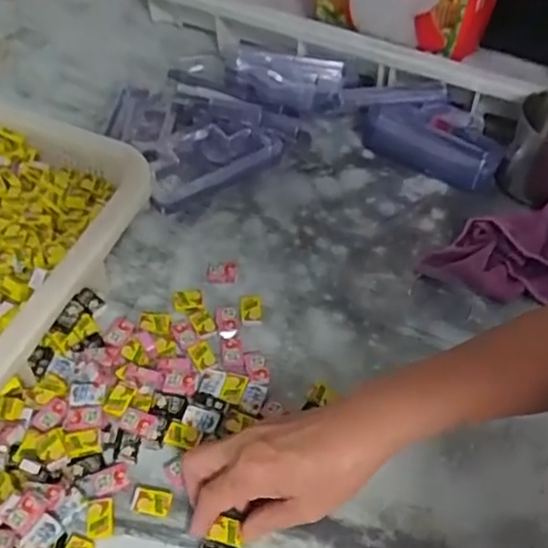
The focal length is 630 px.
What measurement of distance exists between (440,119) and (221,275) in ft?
1.008

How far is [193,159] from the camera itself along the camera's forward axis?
2.121 feet

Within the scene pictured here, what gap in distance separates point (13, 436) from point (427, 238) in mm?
394

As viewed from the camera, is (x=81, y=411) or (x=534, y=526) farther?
(x=81, y=411)

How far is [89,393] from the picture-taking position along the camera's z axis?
478 millimetres

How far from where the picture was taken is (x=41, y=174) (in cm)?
58.4

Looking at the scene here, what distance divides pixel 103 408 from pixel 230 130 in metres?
0.311

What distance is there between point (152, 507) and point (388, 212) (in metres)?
0.356

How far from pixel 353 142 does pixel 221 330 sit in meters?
0.285

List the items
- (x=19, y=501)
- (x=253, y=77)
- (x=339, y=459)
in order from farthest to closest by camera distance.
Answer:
(x=253, y=77) > (x=19, y=501) > (x=339, y=459)

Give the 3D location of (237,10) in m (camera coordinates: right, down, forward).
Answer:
(-0.040, -0.298, 0.760)

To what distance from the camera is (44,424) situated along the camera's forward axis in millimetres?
461

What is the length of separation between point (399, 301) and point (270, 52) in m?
0.360

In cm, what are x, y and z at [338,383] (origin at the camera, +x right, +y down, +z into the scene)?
(5.3, 9.0, 49.9)

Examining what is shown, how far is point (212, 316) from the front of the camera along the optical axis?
537mm

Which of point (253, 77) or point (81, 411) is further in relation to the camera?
point (253, 77)

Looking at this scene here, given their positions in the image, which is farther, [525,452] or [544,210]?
[544,210]

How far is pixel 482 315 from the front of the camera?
1.758 feet

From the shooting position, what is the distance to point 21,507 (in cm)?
41.8

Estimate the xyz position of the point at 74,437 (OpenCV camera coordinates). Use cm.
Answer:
(-14.5, 12.1, 45.8)

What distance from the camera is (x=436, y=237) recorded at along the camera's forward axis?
60.0cm

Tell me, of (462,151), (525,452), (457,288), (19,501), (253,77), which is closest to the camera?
(19,501)

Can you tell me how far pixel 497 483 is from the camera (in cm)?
44.9
